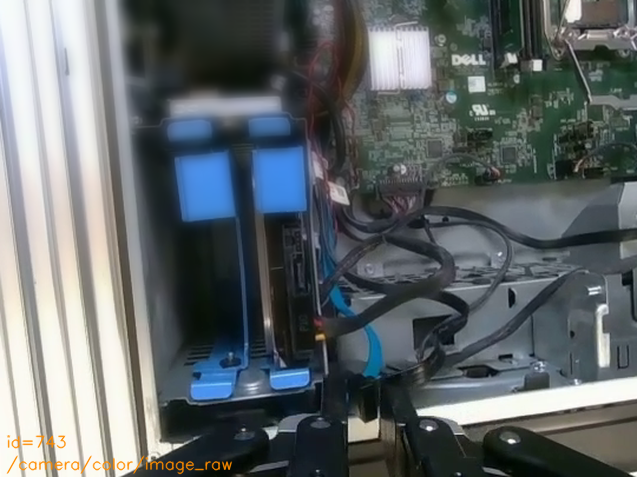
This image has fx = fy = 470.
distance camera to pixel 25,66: 31.4 cm
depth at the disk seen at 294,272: 19.6 cm
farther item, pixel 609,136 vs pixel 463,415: Pixel 609,136
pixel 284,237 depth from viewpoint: 19.6 cm
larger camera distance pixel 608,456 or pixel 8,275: Pixel 8,275
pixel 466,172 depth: 34.8 cm
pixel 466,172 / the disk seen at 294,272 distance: 20.4 cm
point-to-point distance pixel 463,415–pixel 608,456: 7.2 cm
